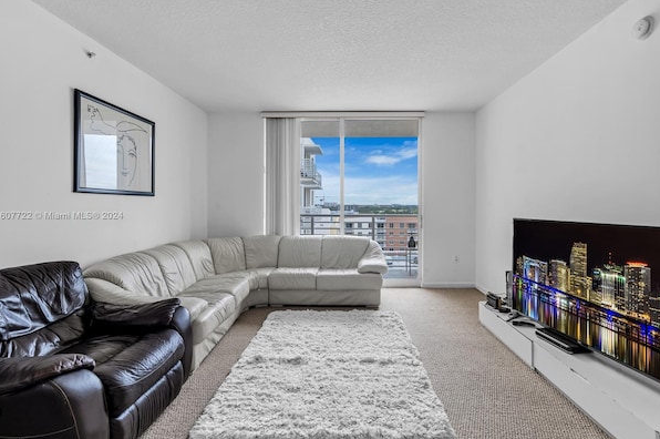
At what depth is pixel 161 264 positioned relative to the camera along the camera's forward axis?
3250 millimetres

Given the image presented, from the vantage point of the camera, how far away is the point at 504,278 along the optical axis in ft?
13.3

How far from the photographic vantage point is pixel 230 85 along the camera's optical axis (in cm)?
391

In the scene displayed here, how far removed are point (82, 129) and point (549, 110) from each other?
4065 millimetres

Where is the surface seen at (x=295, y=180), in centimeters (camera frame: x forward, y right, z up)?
(513, -53, 60)

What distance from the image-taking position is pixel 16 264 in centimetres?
223

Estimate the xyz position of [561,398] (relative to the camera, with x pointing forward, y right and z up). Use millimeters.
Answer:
(2144, 1481, -1140)

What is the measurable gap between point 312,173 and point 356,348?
120 inches

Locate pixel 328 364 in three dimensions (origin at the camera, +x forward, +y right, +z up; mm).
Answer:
(2598, -12, -1105)

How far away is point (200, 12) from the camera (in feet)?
7.84

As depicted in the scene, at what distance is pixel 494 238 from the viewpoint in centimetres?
435

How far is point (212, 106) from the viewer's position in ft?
15.8

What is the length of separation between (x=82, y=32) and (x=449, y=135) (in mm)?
4420

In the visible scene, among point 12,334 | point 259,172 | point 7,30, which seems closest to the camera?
point 12,334

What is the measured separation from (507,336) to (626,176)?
1506mm

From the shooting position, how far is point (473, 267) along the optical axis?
506cm

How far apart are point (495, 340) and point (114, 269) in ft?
10.9

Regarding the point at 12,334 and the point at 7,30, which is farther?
the point at 7,30

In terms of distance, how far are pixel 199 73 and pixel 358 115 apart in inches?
89.0

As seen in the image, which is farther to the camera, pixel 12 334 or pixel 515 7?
pixel 515 7

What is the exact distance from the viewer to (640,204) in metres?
2.12

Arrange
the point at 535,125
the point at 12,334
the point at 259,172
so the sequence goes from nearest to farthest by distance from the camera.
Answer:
the point at 12,334
the point at 535,125
the point at 259,172

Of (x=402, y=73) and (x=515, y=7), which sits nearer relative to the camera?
(x=515, y=7)
